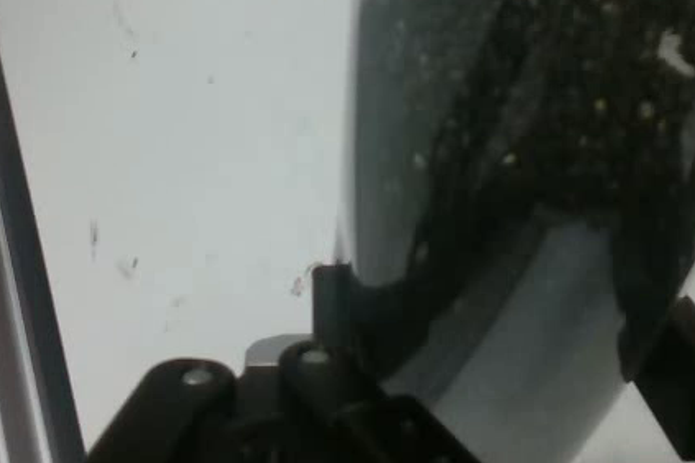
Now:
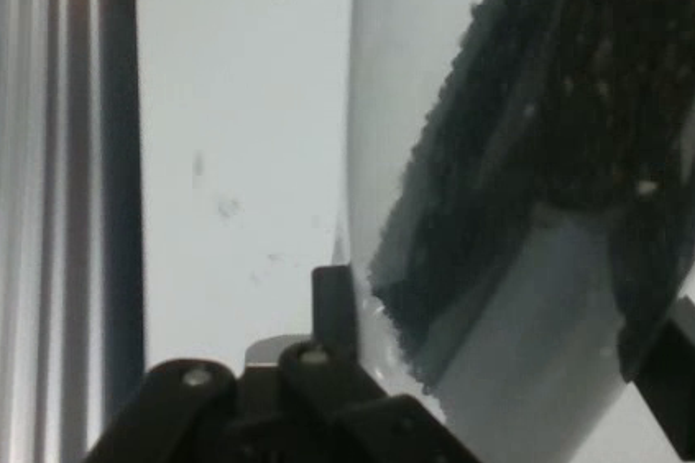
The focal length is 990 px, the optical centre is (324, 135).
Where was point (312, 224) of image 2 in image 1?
[208, 262]
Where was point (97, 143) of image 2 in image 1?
[4, 244]
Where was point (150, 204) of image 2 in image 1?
[55, 284]
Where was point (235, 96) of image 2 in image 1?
[117, 160]
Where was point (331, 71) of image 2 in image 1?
[199, 116]
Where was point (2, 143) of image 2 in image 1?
out of view
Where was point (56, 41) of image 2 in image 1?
out of view
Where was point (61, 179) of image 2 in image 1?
out of view
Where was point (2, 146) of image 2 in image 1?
out of view
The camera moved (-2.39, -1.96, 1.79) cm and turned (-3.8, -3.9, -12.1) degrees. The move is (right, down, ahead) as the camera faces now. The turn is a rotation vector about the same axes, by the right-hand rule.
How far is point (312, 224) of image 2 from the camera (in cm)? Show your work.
Match in image 1: (208, 262)
Lens distortion: small
Without the rotation = (208, 262) rotated by (3.8, 3.9, 12.1) degrees = (259, 176)
Disparity in x = 259 - 312 = -53 px
Pixels from centre = 259 - 324 = -65 px
Depth = (focal length · move right - pixels from centre · move ahead) / disparity = (990 · (-2.39) - (-65) · 1.79) / (-53) = (-2366.1 - (-116.35)) / (-53) = -2249.75 / (-53) = 42.4 cm
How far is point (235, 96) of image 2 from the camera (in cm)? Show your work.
Match in image 1: (117, 160)
Lens distortion: small
Without the rotation = (117, 160) rotated by (3.8, 3.9, 12.1) degrees = (192, 58)
Disparity in x = 192 - 235 = -43 px
Pixels from centre = 192 - 324 = -132 px
Depth = (focal length · move right - pixels from centre · move ahead) / disparity = (990 · (-2.39) - (-132) · 1.79) / (-43) = (-2366.1 - (-236.28)) / (-43) = -2129.82 / (-43) = 49.5 cm
